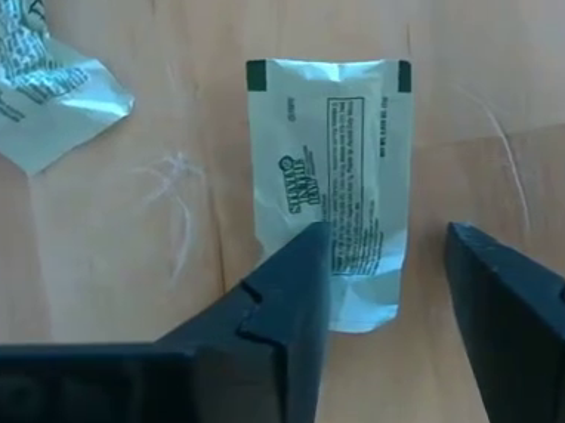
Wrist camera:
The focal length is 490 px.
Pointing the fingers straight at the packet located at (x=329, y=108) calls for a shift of 0.6 inches left and 1.2 inches up.
